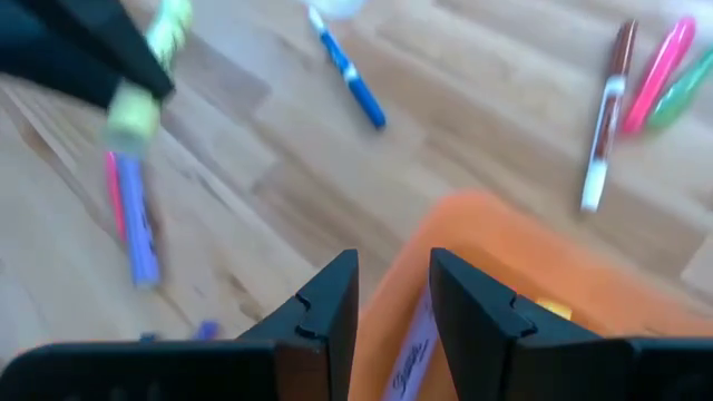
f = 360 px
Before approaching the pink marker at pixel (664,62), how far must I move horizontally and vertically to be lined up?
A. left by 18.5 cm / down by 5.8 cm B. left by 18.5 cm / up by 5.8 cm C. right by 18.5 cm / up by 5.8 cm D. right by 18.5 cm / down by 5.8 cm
C.
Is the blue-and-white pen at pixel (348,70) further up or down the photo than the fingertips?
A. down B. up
B.
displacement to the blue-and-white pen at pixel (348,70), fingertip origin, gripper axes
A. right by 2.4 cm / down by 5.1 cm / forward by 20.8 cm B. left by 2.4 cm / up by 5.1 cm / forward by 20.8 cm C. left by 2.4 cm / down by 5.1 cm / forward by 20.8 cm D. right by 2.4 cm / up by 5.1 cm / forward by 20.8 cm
B.
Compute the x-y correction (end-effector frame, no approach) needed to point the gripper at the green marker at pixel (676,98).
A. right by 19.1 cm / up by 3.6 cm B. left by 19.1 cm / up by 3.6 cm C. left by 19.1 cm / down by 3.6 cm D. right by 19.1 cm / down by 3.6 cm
A.
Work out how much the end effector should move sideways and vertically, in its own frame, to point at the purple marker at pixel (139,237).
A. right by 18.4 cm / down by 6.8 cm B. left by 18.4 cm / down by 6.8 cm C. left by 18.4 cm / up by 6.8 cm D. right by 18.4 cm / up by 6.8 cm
B.
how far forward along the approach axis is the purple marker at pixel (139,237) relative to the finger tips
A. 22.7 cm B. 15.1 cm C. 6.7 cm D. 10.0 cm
B.
